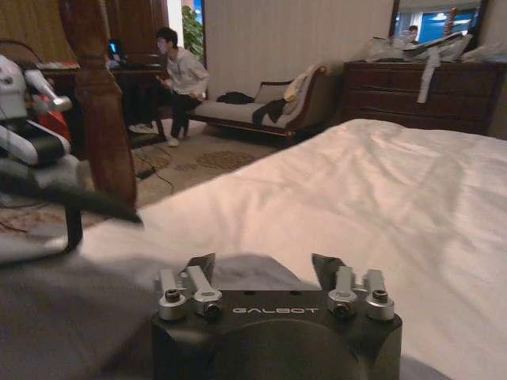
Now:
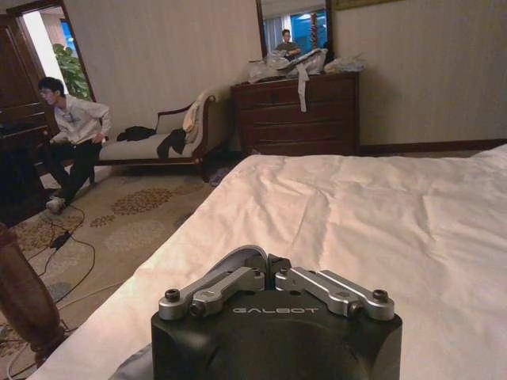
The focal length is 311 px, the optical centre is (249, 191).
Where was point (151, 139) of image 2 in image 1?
[249, 105]
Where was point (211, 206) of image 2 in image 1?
[310, 145]
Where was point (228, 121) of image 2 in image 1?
[332, 101]
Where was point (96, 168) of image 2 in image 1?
[191, 123]
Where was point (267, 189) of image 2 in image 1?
[379, 146]
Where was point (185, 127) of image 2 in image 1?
[287, 97]
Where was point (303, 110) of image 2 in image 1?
[423, 101]
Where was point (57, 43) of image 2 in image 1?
[186, 5]
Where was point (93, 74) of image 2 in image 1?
[210, 37]
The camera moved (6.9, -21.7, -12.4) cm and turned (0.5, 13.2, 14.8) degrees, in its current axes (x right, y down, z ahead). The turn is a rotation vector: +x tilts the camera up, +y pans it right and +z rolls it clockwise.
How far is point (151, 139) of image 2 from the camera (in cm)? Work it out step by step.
Match in image 1: (249, 105)
Lens distortion: small
With the camera's turn undone = (249, 105) rotated by (-0.5, -13.2, -14.8) degrees = (154, 117)
Disparity in y = 117 - 139 = -22 px
Pixels from centre = 117 - 191 = -74 px
Depth = (focal length × move down - pixels from centre × move ahead) / disparity = (311 × (-21.7) - (-74) × (-12.4)) / (-22) = (-6748.7 - 917.6) / (-22) = -7666.3 / (-22) = 348.5 cm
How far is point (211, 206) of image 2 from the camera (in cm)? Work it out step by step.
Match in image 1: (310, 145)
Lens distortion: small
With the camera's turn undone = (310, 145) rotated by (-0.5, -13.2, -14.8) degrees = (225, 144)
Disparity in y = 144 - 206 = -62 px
Pixels from centre = 144 - 191 = -47 px
Depth = (focal length × move down - pixels from centre × move ahead) / disparity = (311 × (-21.7) - (-47) × (-12.4)) / (-62) = (-6748.7 - 582.8) / (-62) = -7331.5 / (-62) = 118.2 cm
